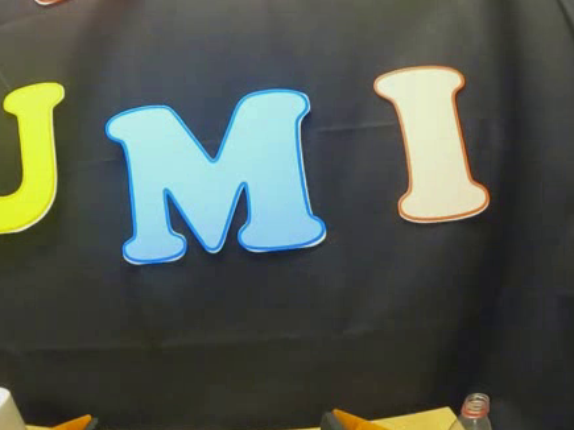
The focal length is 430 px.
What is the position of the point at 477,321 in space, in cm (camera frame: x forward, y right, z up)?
(68.7, 34.8, -20.4)

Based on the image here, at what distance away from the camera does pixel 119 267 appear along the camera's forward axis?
2.108 feet

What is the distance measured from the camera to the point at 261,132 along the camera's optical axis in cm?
66.8

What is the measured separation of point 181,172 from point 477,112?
1.749ft

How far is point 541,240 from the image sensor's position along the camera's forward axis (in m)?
0.666

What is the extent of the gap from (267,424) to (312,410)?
0.271 ft

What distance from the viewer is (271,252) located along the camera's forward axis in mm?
664

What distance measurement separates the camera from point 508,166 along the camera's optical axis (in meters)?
0.695

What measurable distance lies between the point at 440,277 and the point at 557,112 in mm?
440

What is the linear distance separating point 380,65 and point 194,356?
0.644 meters

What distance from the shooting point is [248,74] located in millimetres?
670

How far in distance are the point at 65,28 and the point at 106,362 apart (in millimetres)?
695

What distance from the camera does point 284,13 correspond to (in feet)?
2.233

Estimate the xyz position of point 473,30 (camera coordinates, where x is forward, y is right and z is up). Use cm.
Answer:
(70.9, 38.2, 40.8)

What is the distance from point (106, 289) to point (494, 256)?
0.671m

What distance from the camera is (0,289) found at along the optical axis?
2.018 feet

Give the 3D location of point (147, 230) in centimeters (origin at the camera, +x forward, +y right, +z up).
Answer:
(64.8, -22.1, -2.6)

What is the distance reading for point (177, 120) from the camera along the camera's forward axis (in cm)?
65.5
